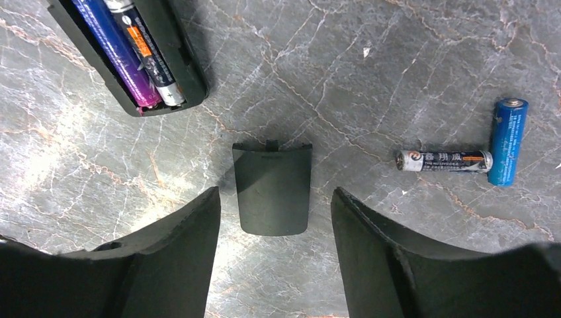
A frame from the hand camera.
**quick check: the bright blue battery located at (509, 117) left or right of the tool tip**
right

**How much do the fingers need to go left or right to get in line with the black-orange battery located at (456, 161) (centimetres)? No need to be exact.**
right by 8

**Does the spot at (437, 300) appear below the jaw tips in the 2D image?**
yes

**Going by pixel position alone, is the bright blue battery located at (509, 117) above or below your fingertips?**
above

